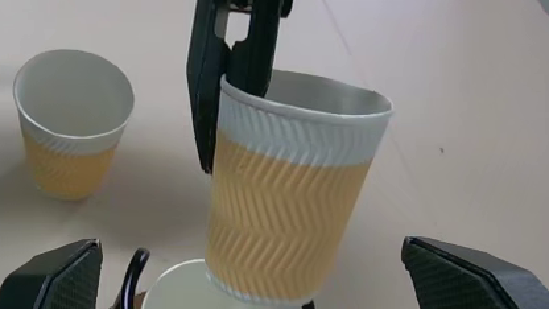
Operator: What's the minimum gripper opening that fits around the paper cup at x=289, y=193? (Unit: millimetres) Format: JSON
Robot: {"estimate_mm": 58}
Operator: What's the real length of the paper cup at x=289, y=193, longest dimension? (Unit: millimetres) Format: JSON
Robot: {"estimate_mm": 99}
